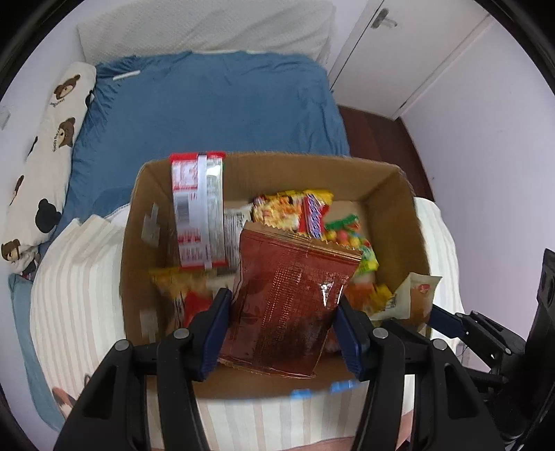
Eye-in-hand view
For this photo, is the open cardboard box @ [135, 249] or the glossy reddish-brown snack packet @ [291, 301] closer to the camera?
the glossy reddish-brown snack packet

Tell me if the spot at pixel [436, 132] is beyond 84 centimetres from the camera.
yes

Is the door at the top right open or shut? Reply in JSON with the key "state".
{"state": "shut"}

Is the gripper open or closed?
The gripper is partly open, with its black fingers on either side of a shiny packet.

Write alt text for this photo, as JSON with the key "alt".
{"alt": "Black gripper fingers around a shiny reddish-brown packet above a cardboard box of colourful packets, on a bed"}

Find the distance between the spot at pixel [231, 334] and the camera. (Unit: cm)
about 9.8 centimetres

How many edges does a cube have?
Twelve edges

